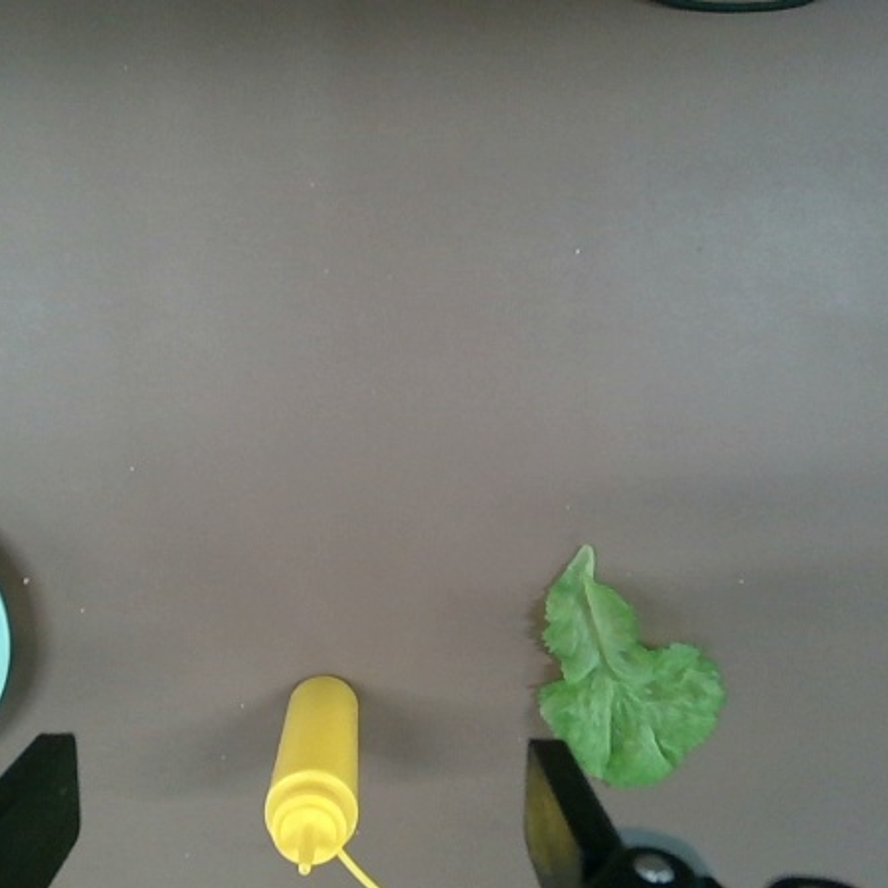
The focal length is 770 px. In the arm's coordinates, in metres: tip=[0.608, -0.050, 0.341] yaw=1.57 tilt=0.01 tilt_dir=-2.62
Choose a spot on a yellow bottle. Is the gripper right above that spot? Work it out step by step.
Yellow bottle: pixel (311, 799)
Spot straight below the gripper: (340, 514)
Gap right in the image ~ -0.014 m
Gap up in the image ~ -0.120 m
Image right, in the arm's axes = (cos(yaw), sin(yaw)) = (cos(1.57), sin(1.57)) = (0.001, 1.000)
Image up, in the arm's axes = (-sin(yaw), cos(yaw)) = (-1.000, 0.001)
Move = gap right * image right + gap up * image up = -0.014 * (0.001, 1.000) + (-0.120) * (-1.000, 0.001) = (0.120, -0.014) m
Target = tip + move = (0.608, -0.050) + (0.120, -0.014) = (0.728, -0.064) m
Length of the move = sqrt(0.120**2 + (-0.014)**2) = 0.121 m
Lined up (within 0.02 m)? 0.121 >= 0.02, so no
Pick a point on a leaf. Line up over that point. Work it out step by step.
Leaf: pixel (633, 707)
Spot straight below the gripper: (340, 514)
Gap right in the image ~ 0.195 m
Gap up in the image ~ -0.132 m
Image right, in the arm's axes = (cos(yaw), sin(yaw)) = (cos(1.57), sin(1.57)) = (0.001, 1.000)
Image up, in the arm's axes = (-sin(yaw), cos(yaw)) = (-1.000, 0.001)
Move = gap right * image right + gap up * image up = 0.195 * (0.001, 1.000) + (-0.132) * (-1.000, 0.001) = (0.132, 0.195) m
Target = tip + move = (0.608, -0.050) + (0.132, 0.195) = (0.740, 0.145) m
Length of the move = sqrt(0.132**2 + 0.195**2) = 0.235 m
Lined up before moving (within 0.02 m)? 0.235 >= 0.02, so no
